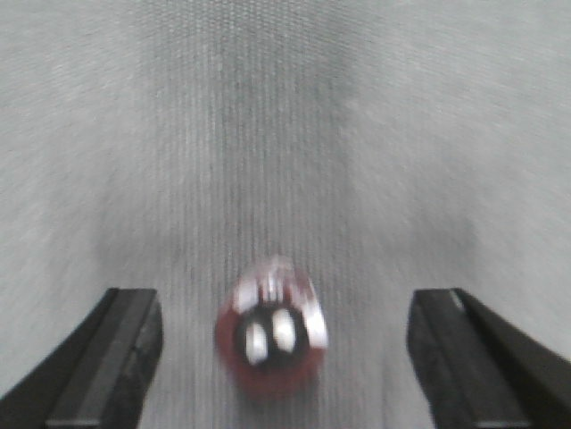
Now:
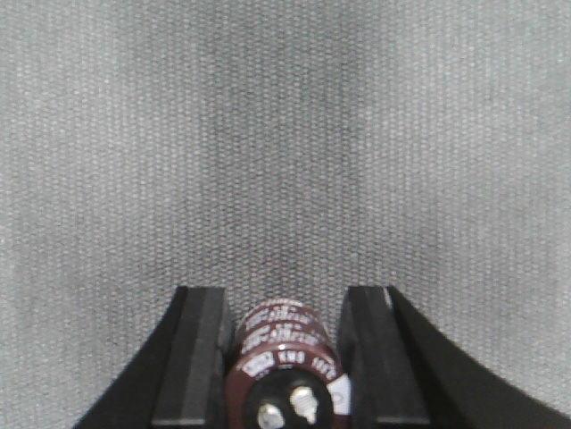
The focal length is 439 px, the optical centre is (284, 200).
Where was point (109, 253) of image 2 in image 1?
[130, 226]
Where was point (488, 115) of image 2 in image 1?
[454, 103]
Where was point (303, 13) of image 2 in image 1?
[298, 19]
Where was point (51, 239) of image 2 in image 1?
[78, 213]
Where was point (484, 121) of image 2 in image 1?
[450, 109]
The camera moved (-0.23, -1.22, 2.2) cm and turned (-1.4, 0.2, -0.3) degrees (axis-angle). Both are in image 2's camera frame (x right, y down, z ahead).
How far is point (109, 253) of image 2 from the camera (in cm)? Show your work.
In image 1: (130, 226)
Lens distortion: small
Corrected for the turn = (130, 226) rotated by (1.4, -0.2, 0.3) degrees = (128, 214)
Disparity in y = 214 - 253 = -39 px
Pixels from centre = 214 - 200 = 14 px
Depth = (focal length * move down - pixels from centre * move ahead) / disparity = (439 * (-1.22) - 14 * 2.2) / (-39) = (-535.58 - 30.8) / (-39) = -566.38 / (-39) = 14.5 cm
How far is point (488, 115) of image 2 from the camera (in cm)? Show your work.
In image 1: (454, 103)
Lens distortion: small
Corrected for the turn = (454, 103) rotated by (1.4, -0.2, 0.3) degrees = (454, 93)
Disparity in x = 454 - 488 = -34 px
Pixels from centre = 454 - 284 = 170 px
Depth = (focal length * move right - pixels from centre * move ahead) / disparity = (439 * (-0.23) - 170 * 2.2) / (-34) = (-100.97 - 374) / (-34) = -474.97 / (-34) = 14.0 cm
